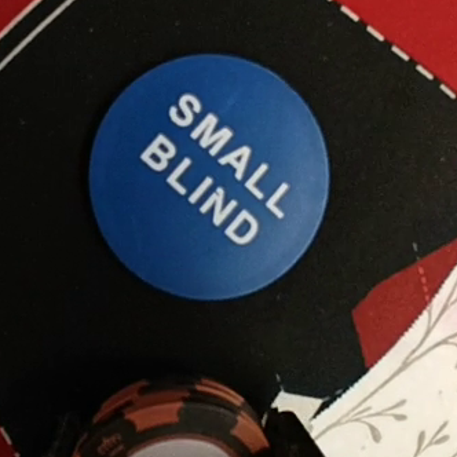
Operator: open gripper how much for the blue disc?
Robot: 48 mm
